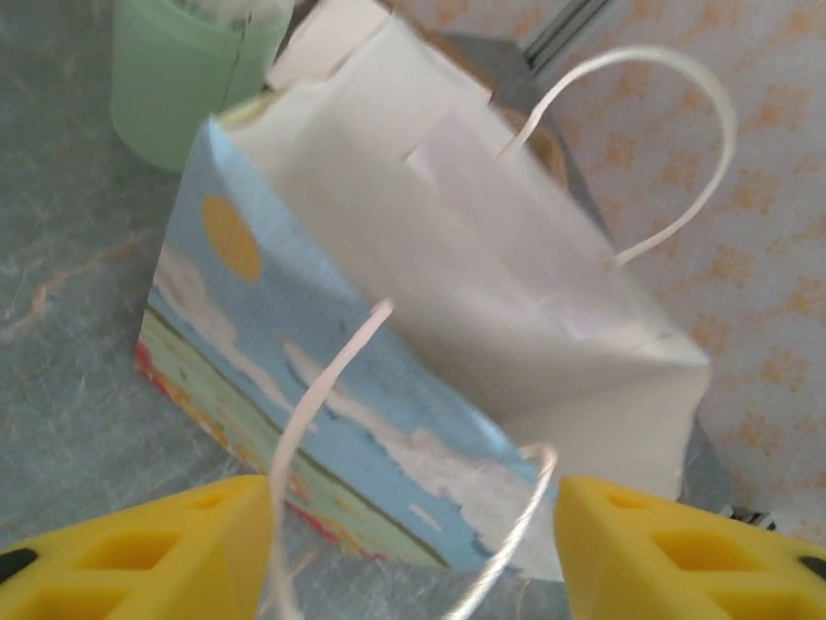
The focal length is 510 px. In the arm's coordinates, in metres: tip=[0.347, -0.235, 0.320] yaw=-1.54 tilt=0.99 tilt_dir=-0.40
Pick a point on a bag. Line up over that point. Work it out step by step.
Bag: pixel (356, 187)
Going straight down, the gripper lands at: (173, 524)
Offset right in the image ≈ 0.041 m
Offset up in the image ≈ 0.167 m
Image right, in the arm's axes = (cos(yaw), sin(yaw)) = (cos(-1.54), sin(-1.54)) = (0.031, -1.000)
Image up, in the arm's axes = (-sin(yaw), cos(yaw)) = (1.000, 0.031)
Move = offset right × image right + offset up × image up = 0.041 × (0.031, -1.000) + 0.167 × (1.000, 0.031) = (0.168, -0.036) m
Goal = tip + move = (0.347, -0.235) + (0.168, -0.036) = (0.515, -0.271) m
Distance to move = √(0.168² + (-0.036)²) = 0.172 m
Lined up to begin with (within 0.02 m)? 0.172 ≥ 0.02, so no
